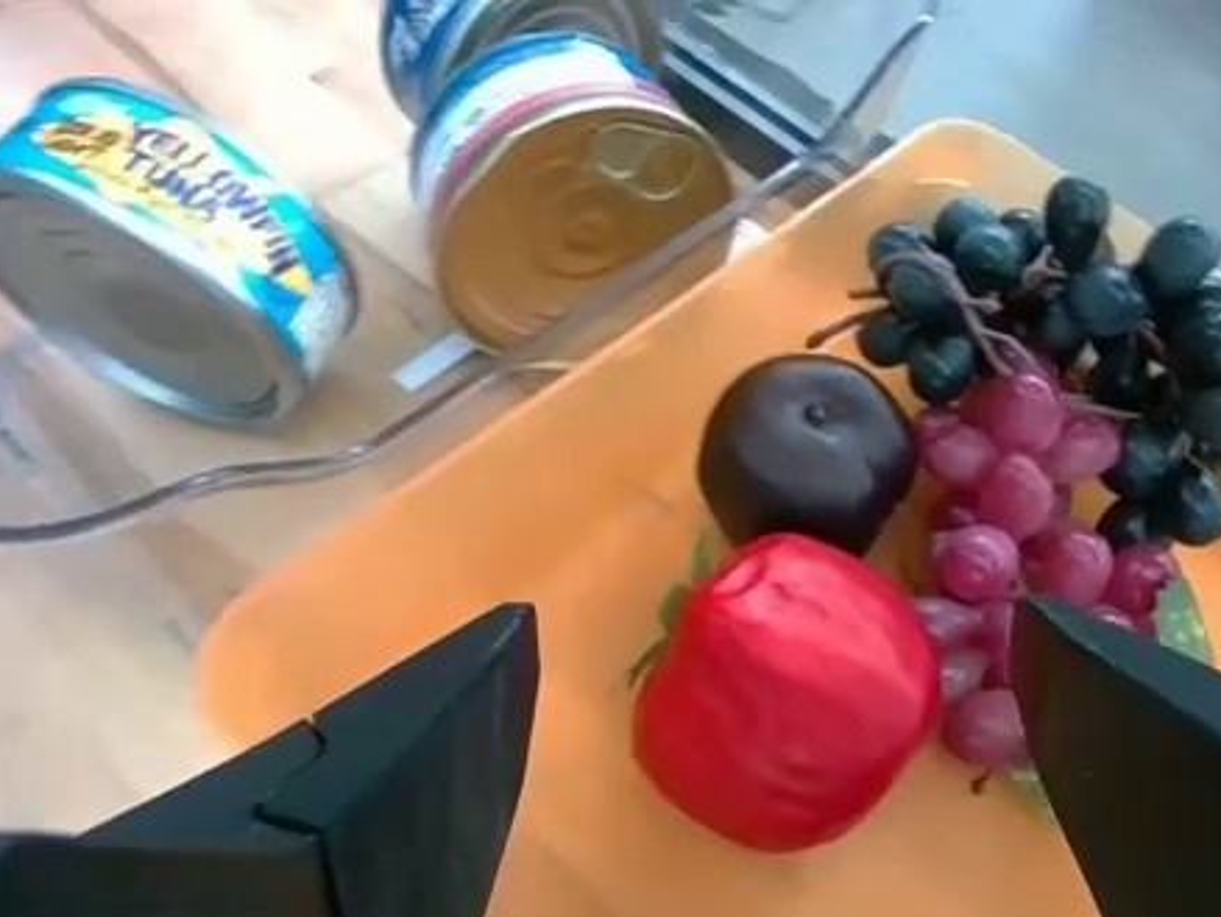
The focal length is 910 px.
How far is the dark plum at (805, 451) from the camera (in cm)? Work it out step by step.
Real span ≈ 5.3 cm
Edges: (702, 444), (916, 459)
Span in pixels = √((916 − 702)² + (459 − 444)²) = 215 px
Depth = focal length × real span / span in pixels = 910 × 5.3 / 215 = 22.4 cm
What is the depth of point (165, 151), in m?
0.194
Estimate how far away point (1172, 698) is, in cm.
7.8
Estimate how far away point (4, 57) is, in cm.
32.7
